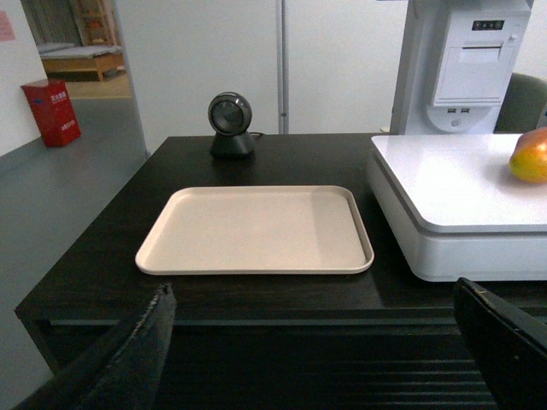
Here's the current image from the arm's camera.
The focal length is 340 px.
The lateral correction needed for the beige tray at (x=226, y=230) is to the left.
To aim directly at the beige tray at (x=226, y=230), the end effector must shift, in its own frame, down.
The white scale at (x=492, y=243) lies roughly 0.33 metres from the fingertips.
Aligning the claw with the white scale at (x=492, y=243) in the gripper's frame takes 0.21 metres right and 0.14 metres down.
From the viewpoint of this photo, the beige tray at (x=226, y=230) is 0.51 metres away.
